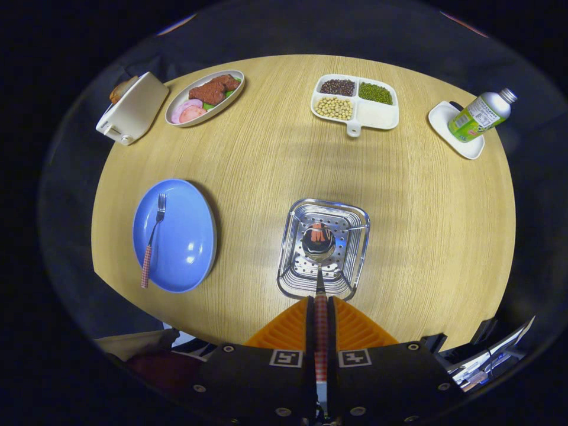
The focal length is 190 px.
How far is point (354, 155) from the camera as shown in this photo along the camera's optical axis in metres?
0.259

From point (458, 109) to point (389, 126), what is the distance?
0.224 m

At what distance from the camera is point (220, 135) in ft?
1.017

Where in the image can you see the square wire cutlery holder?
[345,258]

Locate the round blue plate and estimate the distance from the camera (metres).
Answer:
(184, 248), 0.283 metres

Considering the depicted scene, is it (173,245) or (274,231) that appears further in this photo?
(173,245)

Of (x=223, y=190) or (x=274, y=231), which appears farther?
(x=223, y=190)

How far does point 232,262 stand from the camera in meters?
0.269

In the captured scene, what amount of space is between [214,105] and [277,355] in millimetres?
429

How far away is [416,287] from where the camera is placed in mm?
208

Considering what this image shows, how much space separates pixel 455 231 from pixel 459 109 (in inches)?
12.28

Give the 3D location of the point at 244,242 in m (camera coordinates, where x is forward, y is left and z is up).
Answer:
(0.270, 0.057, -0.048)

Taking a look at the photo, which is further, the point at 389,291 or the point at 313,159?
the point at 313,159

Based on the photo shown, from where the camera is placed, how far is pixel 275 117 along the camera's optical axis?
29.5 centimetres

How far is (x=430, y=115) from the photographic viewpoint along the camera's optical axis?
0.231 metres

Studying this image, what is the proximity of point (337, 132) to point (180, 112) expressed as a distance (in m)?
0.341

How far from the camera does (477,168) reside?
8.26 inches

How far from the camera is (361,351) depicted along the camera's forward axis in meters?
0.057

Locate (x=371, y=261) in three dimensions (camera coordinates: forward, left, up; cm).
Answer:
(23.0, -11.3, -7.4)
